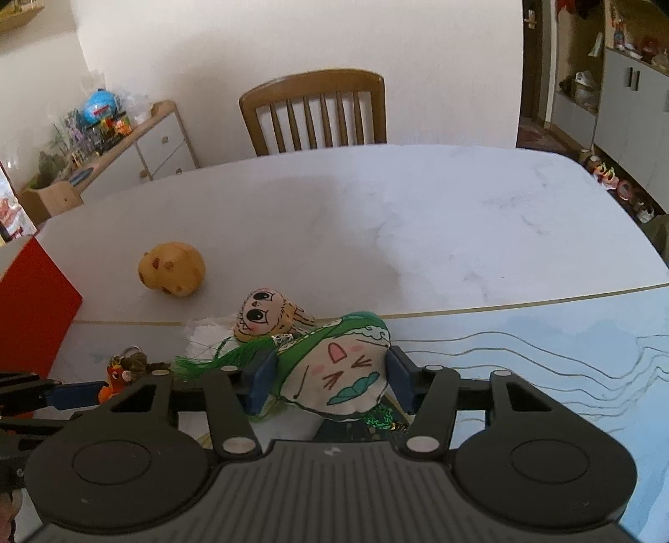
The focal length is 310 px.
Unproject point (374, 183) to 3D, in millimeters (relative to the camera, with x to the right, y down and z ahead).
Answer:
(49, -110, 348)

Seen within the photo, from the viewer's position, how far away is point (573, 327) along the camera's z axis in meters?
0.19

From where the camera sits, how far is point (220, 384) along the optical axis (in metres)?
0.08

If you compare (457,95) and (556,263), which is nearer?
(556,263)

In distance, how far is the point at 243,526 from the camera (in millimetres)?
35

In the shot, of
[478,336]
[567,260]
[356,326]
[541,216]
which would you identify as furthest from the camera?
[541,216]

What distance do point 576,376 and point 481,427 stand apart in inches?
3.33

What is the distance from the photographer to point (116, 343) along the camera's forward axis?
0.24 m

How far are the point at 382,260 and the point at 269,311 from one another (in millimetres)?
111

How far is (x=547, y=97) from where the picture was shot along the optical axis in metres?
1.89

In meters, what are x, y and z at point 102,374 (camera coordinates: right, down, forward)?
(-0.212, 0.088, 0.222)

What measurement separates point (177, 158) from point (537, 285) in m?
1.13

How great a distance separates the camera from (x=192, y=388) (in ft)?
0.27

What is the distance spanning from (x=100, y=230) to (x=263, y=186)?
296 millimetres

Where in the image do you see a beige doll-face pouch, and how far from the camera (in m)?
(267, 315), 0.202 m

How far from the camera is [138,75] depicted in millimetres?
820

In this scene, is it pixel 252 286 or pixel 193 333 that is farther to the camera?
pixel 252 286

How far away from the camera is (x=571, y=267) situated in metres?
0.22
